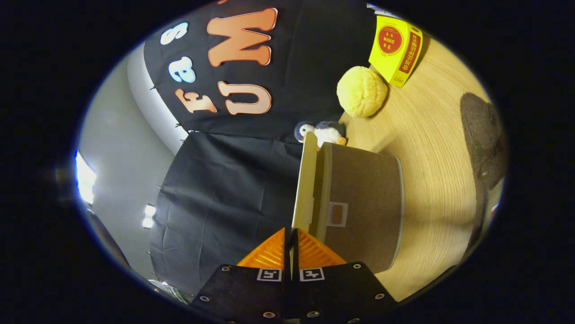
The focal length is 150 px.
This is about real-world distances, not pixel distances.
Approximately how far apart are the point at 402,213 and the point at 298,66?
666mm

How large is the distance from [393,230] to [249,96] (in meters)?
0.87

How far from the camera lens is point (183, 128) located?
3.938 ft

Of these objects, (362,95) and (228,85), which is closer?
(362,95)

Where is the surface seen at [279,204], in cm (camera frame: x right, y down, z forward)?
(-7.9, 26.0, 89.8)

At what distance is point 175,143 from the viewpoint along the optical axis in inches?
66.10

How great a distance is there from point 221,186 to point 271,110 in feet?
2.20

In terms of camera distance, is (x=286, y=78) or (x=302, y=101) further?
(x=302, y=101)

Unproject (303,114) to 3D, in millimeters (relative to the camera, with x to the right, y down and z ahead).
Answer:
(64, -354, 795)

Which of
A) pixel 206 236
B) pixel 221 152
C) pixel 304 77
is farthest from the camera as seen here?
pixel 221 152

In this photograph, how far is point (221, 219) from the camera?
81.7cm

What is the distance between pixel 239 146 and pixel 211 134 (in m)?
0.37

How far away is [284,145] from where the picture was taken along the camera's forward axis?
1.08 m

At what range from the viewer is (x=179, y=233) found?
725 millimetres

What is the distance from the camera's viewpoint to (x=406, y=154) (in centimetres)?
22.7

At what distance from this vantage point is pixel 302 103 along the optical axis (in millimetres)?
711

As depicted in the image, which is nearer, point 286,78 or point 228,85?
point 286,78

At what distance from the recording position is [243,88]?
0.64 meters

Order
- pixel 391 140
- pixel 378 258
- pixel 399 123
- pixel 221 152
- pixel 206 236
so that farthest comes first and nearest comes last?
pixel 221 152 → pixel 206 236 → pixel 391 140 → pixel 399 123 → pixel 378 258

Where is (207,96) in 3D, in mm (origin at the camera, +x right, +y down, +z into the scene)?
(-541, -517, 721)

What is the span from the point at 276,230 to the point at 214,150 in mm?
862

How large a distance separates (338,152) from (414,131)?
0.572 feet

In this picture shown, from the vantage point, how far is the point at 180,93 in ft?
2.22
